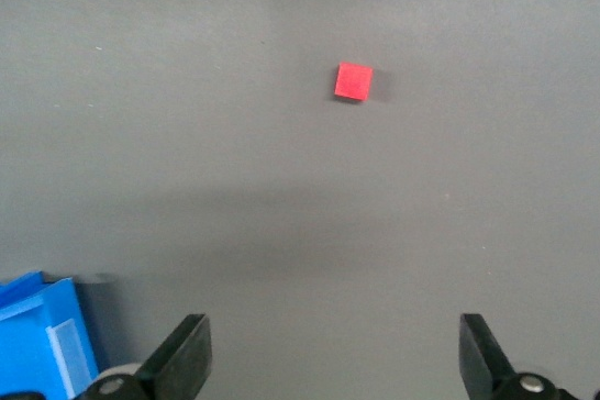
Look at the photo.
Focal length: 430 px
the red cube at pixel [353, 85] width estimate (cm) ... 3.5
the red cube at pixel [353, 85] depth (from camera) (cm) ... 47.2
